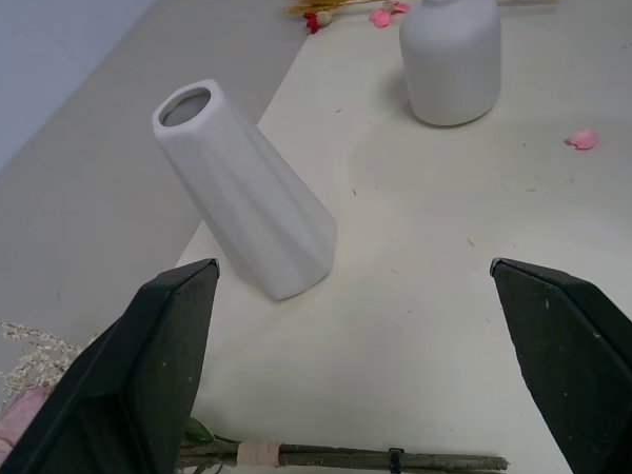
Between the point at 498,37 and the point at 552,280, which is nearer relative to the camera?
the point at 552,280

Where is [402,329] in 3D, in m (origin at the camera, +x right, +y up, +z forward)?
(0.054, -0.057, 0.257)

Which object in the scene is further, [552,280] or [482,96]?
[482,96]

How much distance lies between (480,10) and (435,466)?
11.12 inches

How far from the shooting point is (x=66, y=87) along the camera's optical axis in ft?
2.102

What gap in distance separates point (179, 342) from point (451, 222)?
0.807 ft

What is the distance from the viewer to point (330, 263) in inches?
11.79

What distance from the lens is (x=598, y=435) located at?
0.065 m

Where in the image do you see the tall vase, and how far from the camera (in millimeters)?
(249, 195), 235 millimeters

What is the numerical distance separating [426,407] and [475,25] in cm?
24.6

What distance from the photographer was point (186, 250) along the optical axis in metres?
0.354

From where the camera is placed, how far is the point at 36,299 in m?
0.390

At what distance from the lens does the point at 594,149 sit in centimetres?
28.3

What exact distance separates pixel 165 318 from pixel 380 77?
1.268ft

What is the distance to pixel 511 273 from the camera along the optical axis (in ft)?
0.306

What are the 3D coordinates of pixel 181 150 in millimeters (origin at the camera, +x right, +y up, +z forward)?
(-67, 44, 209)

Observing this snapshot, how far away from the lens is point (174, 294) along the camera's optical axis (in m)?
0.077

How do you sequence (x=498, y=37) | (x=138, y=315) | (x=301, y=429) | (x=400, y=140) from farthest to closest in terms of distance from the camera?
(x=400, y=140), (x=498, y=37), (x=301, y=429), (x=138, y=315)
